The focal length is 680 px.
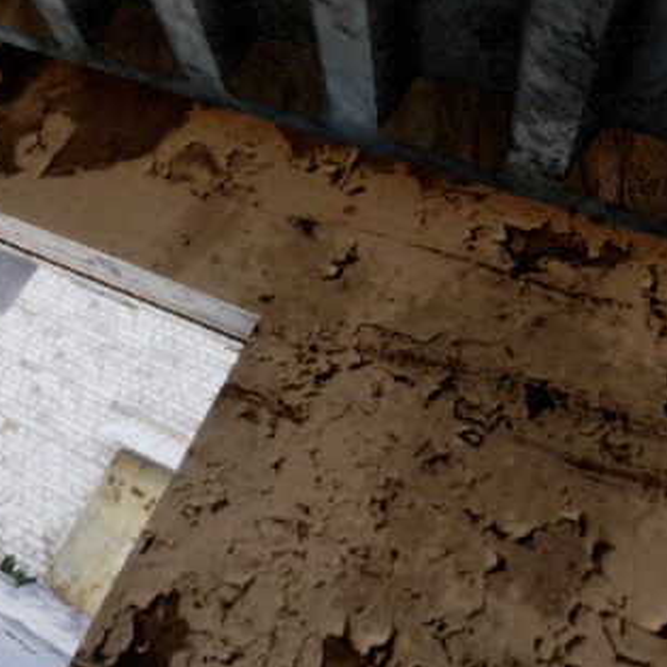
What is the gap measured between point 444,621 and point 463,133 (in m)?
1.19

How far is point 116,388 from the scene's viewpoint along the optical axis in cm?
2250

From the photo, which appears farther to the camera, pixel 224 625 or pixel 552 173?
pixel 552 173

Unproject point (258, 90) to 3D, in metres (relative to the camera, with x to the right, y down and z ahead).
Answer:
(-0.23, -0.75, 2.00)

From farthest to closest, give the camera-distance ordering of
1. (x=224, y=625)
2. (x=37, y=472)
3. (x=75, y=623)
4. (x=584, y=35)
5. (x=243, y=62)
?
(x=37, y=472), (x=75, y=623), (x=243, y=62), (x=224, y=625), (x=584, y=35)

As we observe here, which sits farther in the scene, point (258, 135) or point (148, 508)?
point (148, 508)

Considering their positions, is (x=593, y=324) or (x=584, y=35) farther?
(x=593, y=324)

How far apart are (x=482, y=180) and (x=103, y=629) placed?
56.4 inches

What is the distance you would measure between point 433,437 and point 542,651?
1.52 feet

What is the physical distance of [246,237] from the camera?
193 cm

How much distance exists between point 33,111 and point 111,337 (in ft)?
72.1

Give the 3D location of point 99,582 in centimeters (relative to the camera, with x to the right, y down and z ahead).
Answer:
(-613, 633, 1919)

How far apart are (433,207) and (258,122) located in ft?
2.09

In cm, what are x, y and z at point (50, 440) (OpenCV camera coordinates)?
(-881, 313, 2212)

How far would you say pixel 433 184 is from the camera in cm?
192

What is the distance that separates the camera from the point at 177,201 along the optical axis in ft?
6.58

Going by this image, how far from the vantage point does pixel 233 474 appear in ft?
5.52

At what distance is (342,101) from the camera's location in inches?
72.1

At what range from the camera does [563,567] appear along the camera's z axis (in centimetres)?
152

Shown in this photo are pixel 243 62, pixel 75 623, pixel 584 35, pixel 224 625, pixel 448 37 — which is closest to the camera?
pixel 584 35

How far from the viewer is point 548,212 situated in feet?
6.05

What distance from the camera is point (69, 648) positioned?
663 inches

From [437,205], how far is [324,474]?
0.79 meters
